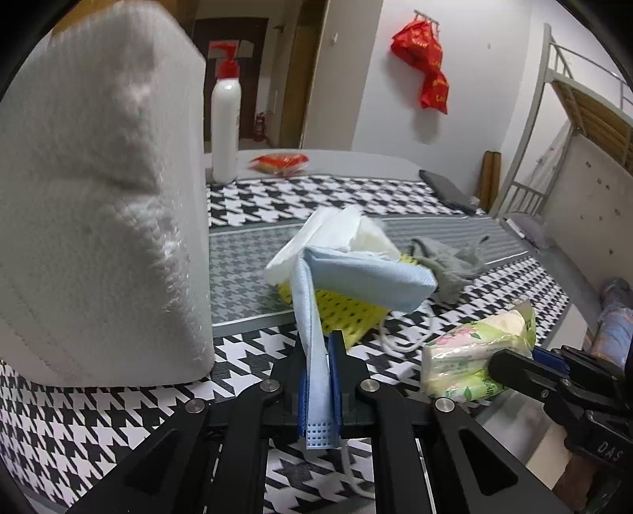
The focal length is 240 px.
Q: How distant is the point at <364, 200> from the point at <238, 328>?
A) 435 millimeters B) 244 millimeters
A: B
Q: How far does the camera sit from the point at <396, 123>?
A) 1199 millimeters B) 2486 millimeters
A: A
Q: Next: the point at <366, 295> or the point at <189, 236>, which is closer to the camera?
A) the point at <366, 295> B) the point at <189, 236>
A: B
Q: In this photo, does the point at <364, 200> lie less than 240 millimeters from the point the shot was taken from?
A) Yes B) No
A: B
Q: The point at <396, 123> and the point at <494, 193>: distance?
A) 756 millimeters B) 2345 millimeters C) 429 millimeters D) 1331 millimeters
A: D
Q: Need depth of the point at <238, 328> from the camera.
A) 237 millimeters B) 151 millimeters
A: B
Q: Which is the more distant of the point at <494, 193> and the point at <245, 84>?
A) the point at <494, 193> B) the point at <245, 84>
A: B
